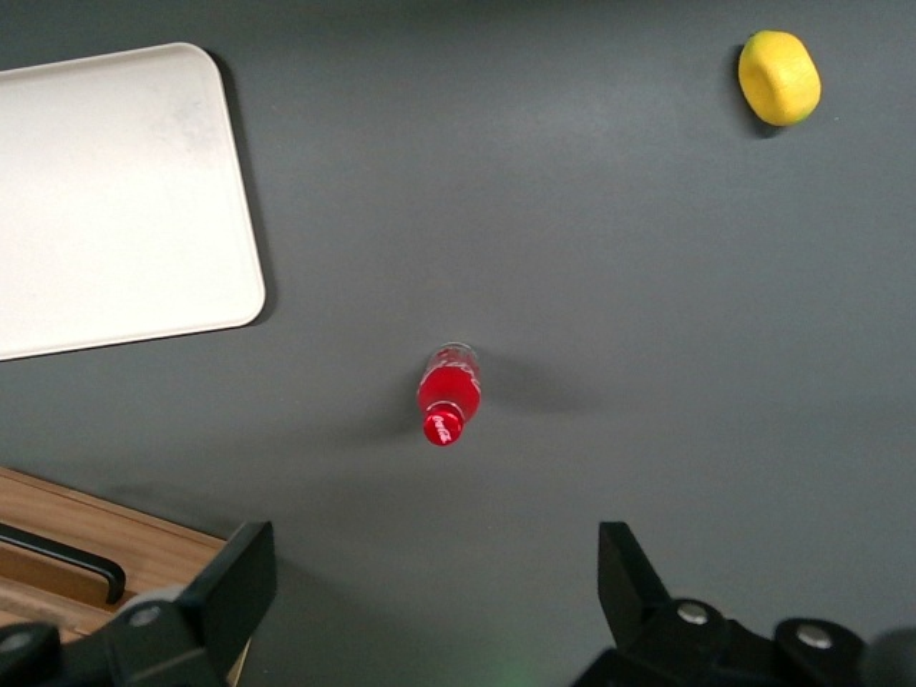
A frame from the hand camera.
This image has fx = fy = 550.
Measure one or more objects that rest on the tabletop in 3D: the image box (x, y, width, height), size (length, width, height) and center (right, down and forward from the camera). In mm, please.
1. red bottle: [418, 344, 63, 103], [46, 39, 194], [-6, 34, 486] mm
2. yellow lemon: [739, 30, 83, 96], [83, 50, 55], [283, -237, 493] mm

